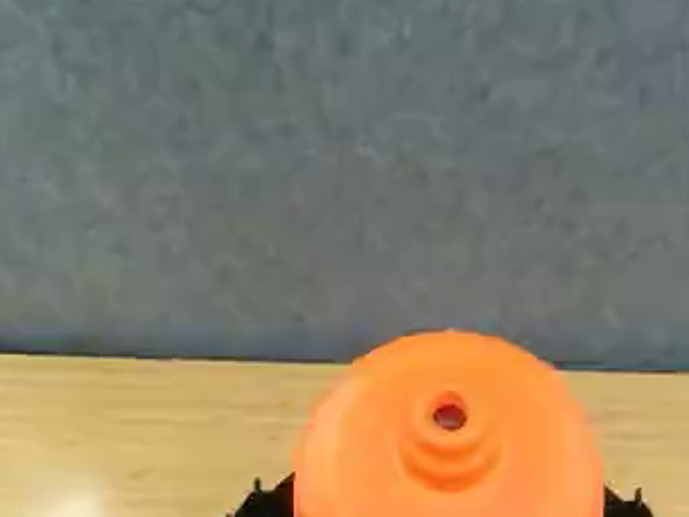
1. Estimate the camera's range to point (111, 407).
approx. 52.9 cm
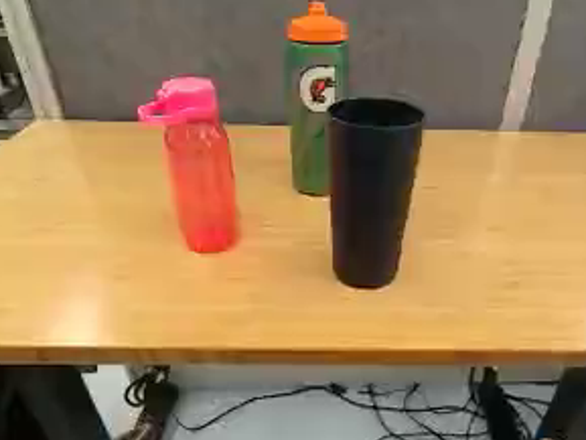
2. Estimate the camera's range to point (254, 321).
approx. 46.8 cm
